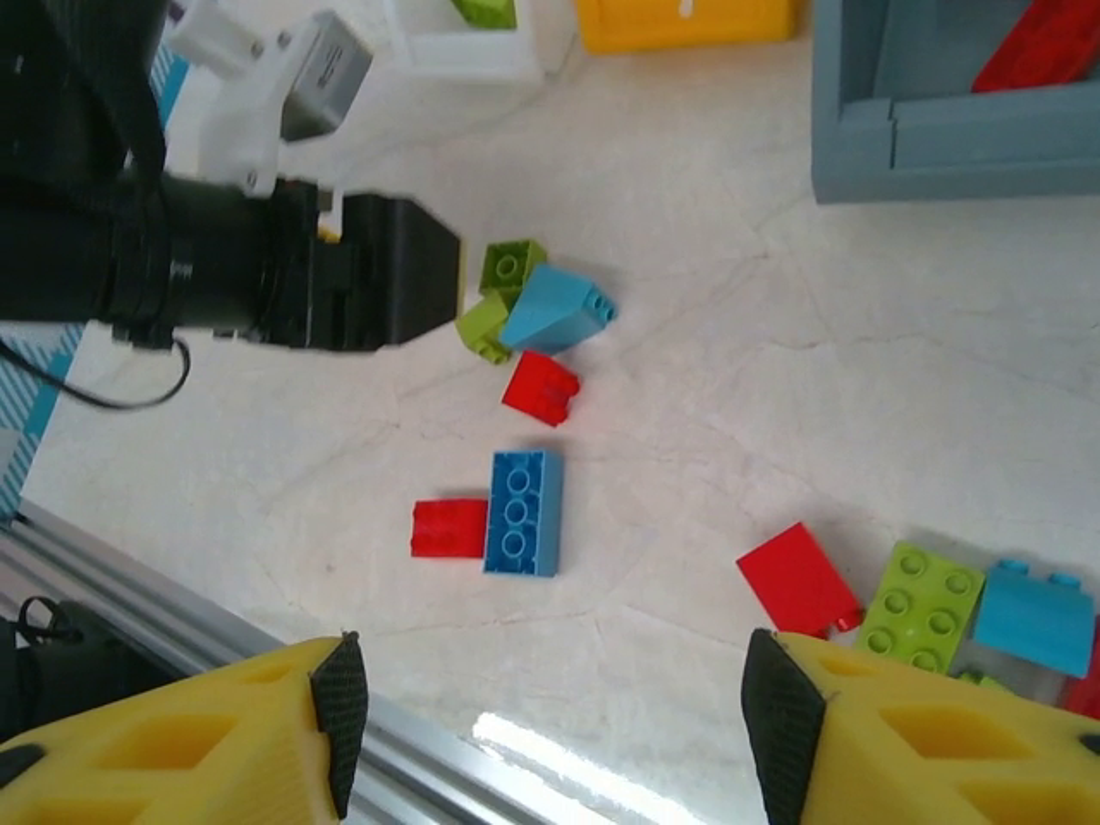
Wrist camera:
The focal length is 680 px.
In image coordinates, is the red lego at (800, 588) located right or left of the small blue plastic lego brick at (525, 494)?
right
Getting the small blue plastic lego brick at (525, 494) to the green brick at (925, 600) means moving it which way on screen, right or left?
right
is the small blue plastic lego brick at (525, 494) less than 0.91 inches across
no
